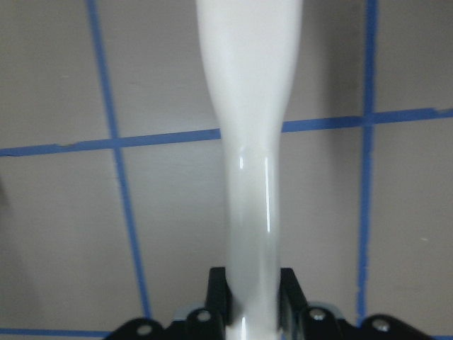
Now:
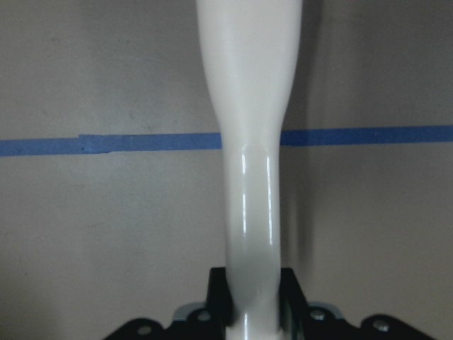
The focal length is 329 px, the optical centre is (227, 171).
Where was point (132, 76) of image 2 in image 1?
hidden
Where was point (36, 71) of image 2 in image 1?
hidden
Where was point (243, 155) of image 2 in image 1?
moved
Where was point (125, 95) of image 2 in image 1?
hidden
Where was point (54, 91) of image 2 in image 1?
hidden
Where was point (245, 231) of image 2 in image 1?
moved
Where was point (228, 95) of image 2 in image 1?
moved
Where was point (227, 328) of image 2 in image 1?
moved
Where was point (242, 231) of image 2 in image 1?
moved
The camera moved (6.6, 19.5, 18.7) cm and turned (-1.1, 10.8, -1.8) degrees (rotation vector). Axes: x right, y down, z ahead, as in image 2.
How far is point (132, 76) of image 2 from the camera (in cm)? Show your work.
In image 1: hidden, so can't triangulate
Estimated depth ≈ 18.2 cm
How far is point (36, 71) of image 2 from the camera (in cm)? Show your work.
In image 1: hidden, so can't triangulate
Estimated depth ≈ 18.1 cm
